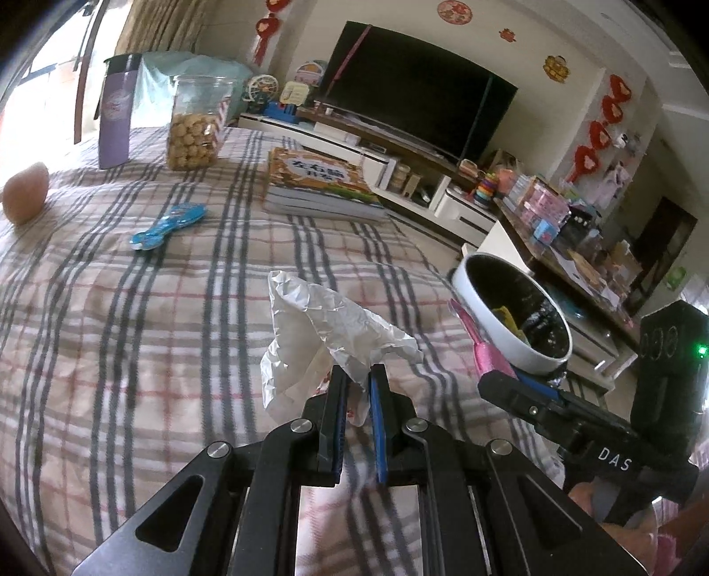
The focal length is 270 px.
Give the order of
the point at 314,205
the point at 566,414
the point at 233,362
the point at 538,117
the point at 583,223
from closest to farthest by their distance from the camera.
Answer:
the point at 566,414 < the point at 233,362 < the point at 314,205 < the point at 583,223 < the point at 538,117

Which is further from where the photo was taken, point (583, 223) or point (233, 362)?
point (583, 223)

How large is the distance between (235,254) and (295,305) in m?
0.147

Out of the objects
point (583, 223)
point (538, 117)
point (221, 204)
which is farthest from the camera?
point (538, 117)

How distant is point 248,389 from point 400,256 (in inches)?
9.02

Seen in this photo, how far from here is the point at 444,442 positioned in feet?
0.228

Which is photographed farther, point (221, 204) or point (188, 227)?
point (221, 204)

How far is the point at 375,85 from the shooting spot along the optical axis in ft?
4.466

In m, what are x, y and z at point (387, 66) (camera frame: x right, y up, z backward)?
(0.185, 1.497, -1.258)

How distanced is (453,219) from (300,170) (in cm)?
147.7

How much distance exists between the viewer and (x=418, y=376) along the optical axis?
0.211 m

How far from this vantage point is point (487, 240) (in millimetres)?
1373

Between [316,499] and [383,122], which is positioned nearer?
[316,499]

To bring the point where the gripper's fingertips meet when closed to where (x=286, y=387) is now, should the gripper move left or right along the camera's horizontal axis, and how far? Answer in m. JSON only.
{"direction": "left", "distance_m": 0.033}

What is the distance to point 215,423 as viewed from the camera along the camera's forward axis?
13.7cm

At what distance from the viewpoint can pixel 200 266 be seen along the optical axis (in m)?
0.212

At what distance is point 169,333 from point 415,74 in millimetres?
1881

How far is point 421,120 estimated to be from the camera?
4.758 ft

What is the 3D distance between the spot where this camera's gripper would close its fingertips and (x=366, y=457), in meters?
0.062

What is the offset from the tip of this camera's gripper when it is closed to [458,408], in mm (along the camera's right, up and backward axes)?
(80, -48, -70)

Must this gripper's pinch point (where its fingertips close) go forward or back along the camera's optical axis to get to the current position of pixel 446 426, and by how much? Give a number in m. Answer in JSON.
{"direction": "forward", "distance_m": 0.054}

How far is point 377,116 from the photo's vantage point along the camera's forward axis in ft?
4.916

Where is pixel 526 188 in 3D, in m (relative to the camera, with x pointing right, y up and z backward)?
(0.812, 0.565, -1.085)

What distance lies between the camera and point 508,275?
1.326ft

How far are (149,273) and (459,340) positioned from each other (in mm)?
289

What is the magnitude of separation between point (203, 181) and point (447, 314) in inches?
14.05

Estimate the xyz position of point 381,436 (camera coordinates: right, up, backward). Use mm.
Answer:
(7, -40, -77)
